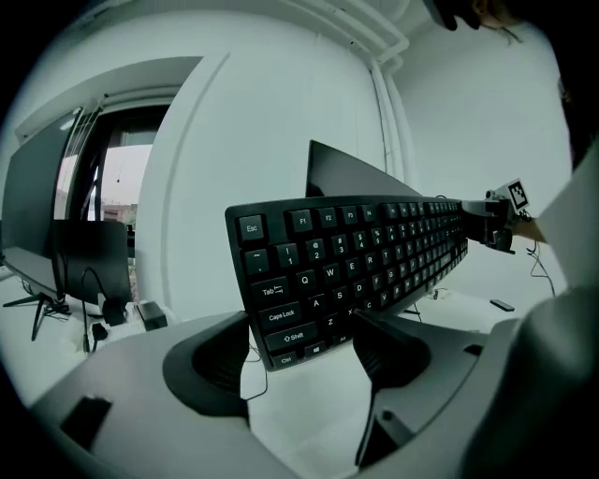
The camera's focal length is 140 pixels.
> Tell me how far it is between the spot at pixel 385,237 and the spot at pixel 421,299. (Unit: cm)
around 69.7 centimetres
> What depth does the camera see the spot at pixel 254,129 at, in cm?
around 42.4 centimetres
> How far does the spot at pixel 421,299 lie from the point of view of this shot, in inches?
around 20.7 inches
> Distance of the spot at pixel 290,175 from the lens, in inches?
around 19.3 inches
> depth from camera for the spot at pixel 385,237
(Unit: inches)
around 4.7 inches
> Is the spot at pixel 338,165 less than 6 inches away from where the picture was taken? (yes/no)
no
